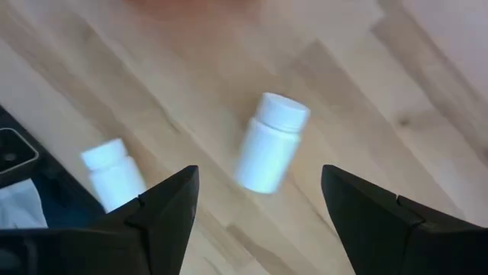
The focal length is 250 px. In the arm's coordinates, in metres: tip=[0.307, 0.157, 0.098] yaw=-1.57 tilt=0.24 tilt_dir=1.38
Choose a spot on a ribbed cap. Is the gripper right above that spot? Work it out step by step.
Ribbed cap: at (284, 114)
Going straight down, the gripper lands at: (281, 132)
Gap right in the image ≈ 0.001 m
Gap up in the image ≈ 0.013 m
Image right, in the arm's axes = (cos(yaw), sin(yaw)) = (cos(-1.57), sin(-1.57)) = (0.001, -1.000)
Image up, in the arm's axes = (-sin(yaw), cos(yaw)) = (1.000, 0.001)
Move = gap right × image right + gap up × image up = 0.001 × (0.001, -1.000) + 0.013 × (1.000, 0.001) = (0.013, -0.001) m
Goal = tip + move = (0.307, 0.157) + (0.013, -0.001) = (0.320, 0.156) m
Distance to move = √(0.013² + (-0.001)²) = 0.013 m
Lined up (within 0.02 m)? 0.013 < 0.02, so yes
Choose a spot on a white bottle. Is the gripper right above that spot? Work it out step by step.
White bottle: at (271, 140)
Going straight down, the gripper lands at: (281, 132)
Gap right in the image ≈ -0.006 m
Gap up in the image ≈ -0.006 m
Image right, in the arm's axes = (cos(yaw), sin(yaw)) = (cos(-1.57), sin(-1.57)) = (0.001, -1.000)
Image up, in the arm's axes = (-sin(yaw), cos(yaw)) = (1.000, 0.001)
Move = gap right × image right + gap up × image up = -0.006 × (0.001, -1.000) + (-0.006) × (1.000, 0.001) = (-0.006, 0.006) m
Goal = tip + move = (0.307, 0.157) + (-0.006, 0.006) = (0.301, 0.163) m
Distance to move = √((-0.006)² + 0.006²) = 0.008 m
Lined up (within 0.02 m)? 0.008 < 0.02, so yes
